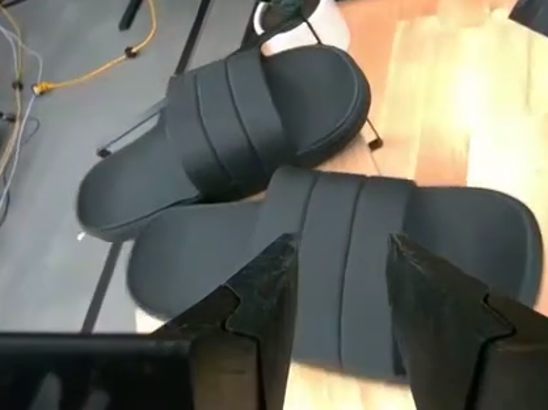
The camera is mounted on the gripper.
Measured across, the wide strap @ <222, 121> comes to 2.5 in.
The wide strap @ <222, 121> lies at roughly 9.5 in from the camera.
